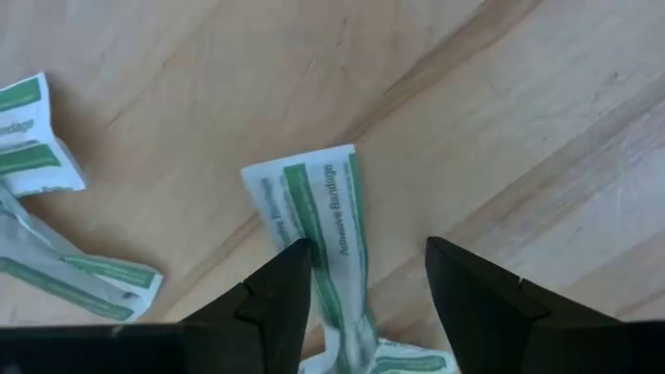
Which side border of the image, left or right, has more space between it and the white packet at pixel 40,169?

right

To approach the white packet at pixel 40,169 from its side facing toward the gripper, should you come in from the right or left, in the camera's view?

right

